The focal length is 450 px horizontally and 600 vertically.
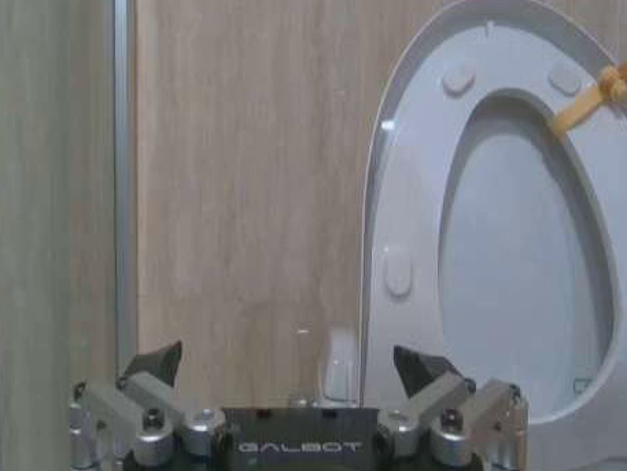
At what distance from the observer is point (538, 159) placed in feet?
1.881

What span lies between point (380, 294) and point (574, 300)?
23.7 cm

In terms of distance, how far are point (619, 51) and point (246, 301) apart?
714mm

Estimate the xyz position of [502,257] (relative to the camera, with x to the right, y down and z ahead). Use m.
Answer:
(0.232, 0.020, 0.575)

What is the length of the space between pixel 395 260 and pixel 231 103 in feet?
1.268

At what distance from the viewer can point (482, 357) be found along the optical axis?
56.7 centimetres

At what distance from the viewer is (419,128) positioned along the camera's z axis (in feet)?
1.840

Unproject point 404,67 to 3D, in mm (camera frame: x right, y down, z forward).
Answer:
(111, -157, 563)

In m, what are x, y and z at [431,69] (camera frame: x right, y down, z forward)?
(0.148, -0.159, 0.578)

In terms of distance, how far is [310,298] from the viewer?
771mm

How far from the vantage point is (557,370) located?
0.565 m

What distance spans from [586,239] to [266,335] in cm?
47.4

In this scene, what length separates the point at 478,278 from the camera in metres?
0.575

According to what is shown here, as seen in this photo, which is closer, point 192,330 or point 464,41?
point 464,41

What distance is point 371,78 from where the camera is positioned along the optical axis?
2.544 ft

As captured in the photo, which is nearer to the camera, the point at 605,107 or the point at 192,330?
the point at 605,107

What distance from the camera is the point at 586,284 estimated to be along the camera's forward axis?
56.0cm

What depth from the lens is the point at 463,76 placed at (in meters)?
0.560

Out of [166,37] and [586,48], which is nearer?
[586,48]

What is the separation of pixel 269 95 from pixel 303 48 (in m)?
0.086

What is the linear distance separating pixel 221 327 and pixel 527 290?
0.468 m
